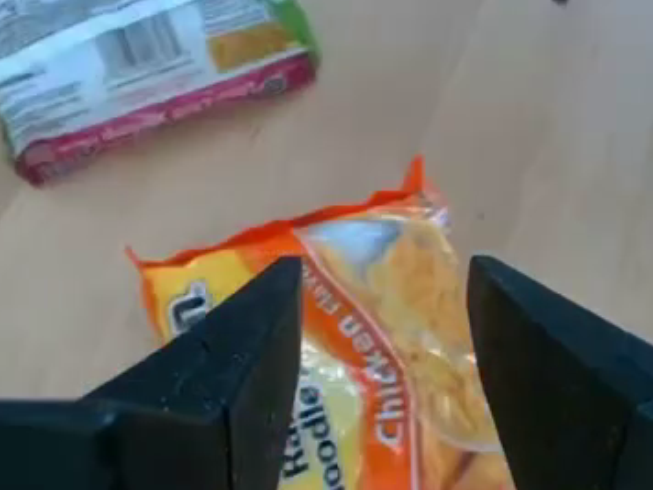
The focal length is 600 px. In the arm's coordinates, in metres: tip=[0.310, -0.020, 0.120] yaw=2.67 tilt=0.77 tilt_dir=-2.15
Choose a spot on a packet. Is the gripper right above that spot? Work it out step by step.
Packet: pixel (342, 320)
Spot straight below the gripper: (329, 349)
Offset right in the picture ≈ 0.004 m
Offset up in the picture ≈ 0.009 m
Picture right, in the arm's axes = (cos(yaw), sin(yaw)) = (cos(2.67), sin(2.67)) = (-0.891, 0.454)
Picture up, in the arm's axes = (-sin(yaw), cos(yaw)) = (-0.454, -0.891)
Move = offset right · picture right + offset up · picture up = 0.004 · (-0.891, 0.454) + 0.009 · (-0.454, -0.891) = (-0.008, -0.006) m
Goal = tip + move = (0.310, -0.020) + (-0.008, -0.006) = (0.302, -0.026) m
Length of the move = √((-0.008)² + (-0.006)²) = 0.010 m
Lined up (within 0.02 m)? 0.010 < 0.02, so yes
